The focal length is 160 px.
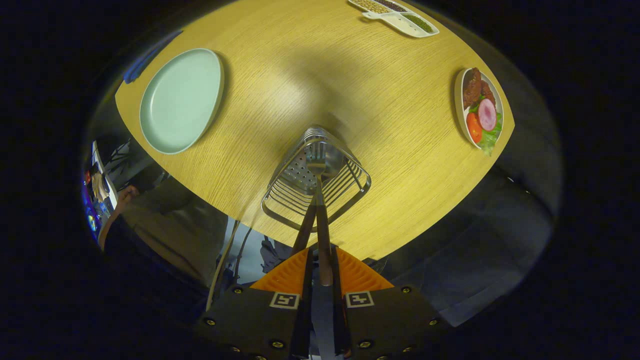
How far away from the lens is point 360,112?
200mm

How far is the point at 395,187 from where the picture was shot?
0.883 feet

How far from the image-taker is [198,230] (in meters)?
0.324

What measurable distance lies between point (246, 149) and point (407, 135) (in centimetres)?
24.7

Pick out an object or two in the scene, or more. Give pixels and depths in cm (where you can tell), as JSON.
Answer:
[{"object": "wire cutlery holder", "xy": [345, 187]}, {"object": "spoon", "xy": [334, 161]}, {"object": "yellow wooden table", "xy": [390, 150], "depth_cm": 23.2}, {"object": "pale green plate", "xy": [181, 100]}]

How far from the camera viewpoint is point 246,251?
124.3 cm

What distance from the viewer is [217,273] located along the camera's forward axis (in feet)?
0.874

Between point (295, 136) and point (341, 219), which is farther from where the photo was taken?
point (341, 219)

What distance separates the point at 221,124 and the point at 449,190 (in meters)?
0.451

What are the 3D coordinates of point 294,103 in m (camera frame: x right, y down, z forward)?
(-0.039, -0.127, 0.190)

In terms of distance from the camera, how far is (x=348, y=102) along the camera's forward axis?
7.54 inches

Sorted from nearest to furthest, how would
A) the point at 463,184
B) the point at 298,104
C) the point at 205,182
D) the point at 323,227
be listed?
the point at 323,227 < the point at 298,104 < the point at 205,182 < the point at 463,184

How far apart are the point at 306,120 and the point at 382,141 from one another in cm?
11.5

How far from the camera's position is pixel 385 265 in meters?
0.422

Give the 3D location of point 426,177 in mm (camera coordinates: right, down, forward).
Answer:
(189, -19, 261)

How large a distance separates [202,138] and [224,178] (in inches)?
3.52

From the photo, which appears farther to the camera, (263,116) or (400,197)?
(400,197)

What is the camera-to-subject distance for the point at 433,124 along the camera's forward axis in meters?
0.206
